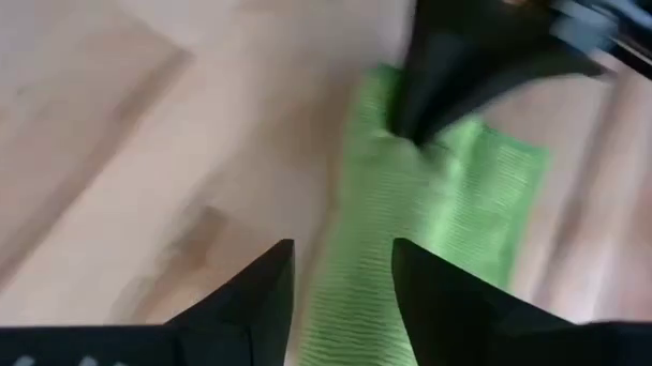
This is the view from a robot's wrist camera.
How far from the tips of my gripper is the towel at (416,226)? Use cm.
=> Looks like 7.5 centimetres.
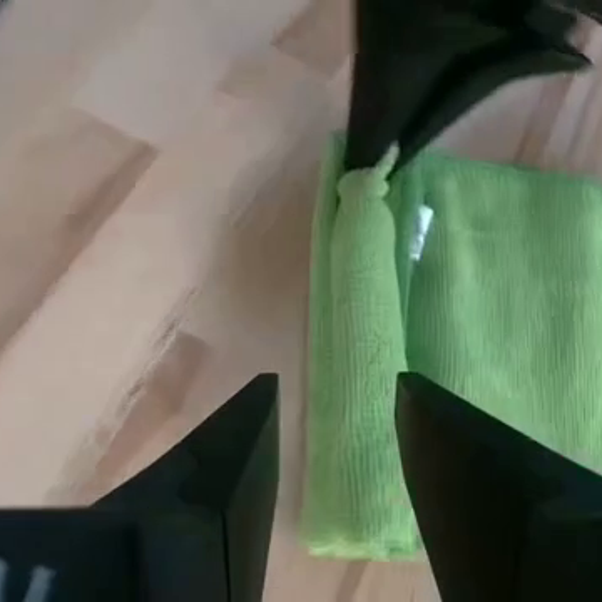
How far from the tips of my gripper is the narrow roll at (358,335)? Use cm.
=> Looks like 7.5 centimetres.
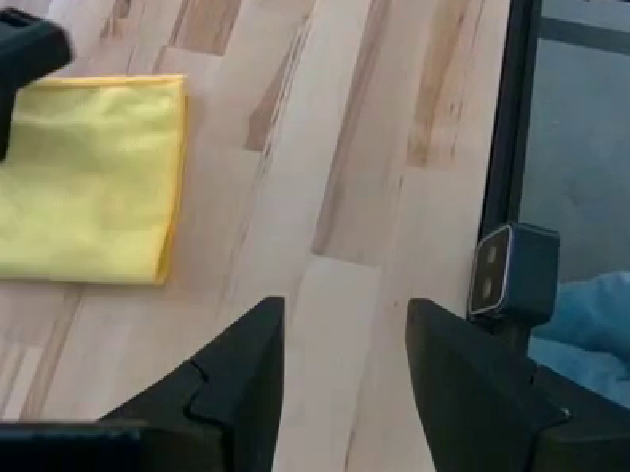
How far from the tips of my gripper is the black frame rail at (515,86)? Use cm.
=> Looks like 28.4 centimetres.
